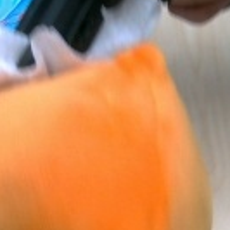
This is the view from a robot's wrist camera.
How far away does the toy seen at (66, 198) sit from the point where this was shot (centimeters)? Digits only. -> 10.9
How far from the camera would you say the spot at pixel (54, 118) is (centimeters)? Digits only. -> 11.8
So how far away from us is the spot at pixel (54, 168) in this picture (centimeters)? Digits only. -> 11.2
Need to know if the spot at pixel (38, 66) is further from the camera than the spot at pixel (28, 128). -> yes
